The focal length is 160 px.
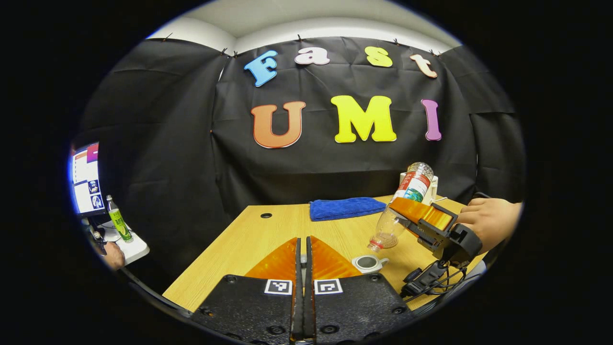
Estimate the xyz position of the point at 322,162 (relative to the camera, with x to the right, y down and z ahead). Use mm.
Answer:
(86, -68, 754)

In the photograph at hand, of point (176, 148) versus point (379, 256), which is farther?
point (176, 148)

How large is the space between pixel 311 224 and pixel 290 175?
0.315m

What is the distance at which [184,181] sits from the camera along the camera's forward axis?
0.592 metres

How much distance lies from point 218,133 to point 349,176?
0.777m

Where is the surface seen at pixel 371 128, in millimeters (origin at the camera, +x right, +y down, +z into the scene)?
(351, -274, 713)

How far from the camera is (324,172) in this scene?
0.753m

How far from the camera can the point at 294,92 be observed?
2.507 ft

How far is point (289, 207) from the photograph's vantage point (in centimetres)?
74.8

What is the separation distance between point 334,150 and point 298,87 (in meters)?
0.474

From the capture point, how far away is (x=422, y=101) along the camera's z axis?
61.9 cm

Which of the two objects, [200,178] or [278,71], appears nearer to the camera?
[200,178]

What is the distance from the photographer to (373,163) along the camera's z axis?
0.727 meters

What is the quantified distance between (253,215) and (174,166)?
488mm

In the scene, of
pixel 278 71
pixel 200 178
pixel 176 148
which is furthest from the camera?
pixel 278 71

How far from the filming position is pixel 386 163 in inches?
28.27

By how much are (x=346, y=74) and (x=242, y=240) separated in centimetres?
105.0

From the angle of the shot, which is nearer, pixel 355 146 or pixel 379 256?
pixel 379 256

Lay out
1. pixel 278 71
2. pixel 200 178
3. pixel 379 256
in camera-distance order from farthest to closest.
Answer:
pixel 278 71, pixel 200 178, pixel 379 256

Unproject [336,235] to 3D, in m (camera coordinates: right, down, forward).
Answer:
(0.105, 0.226, 0.464)

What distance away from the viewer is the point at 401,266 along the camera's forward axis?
0.253 meters

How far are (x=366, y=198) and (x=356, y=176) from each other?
136mm

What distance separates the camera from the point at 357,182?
2.457ft
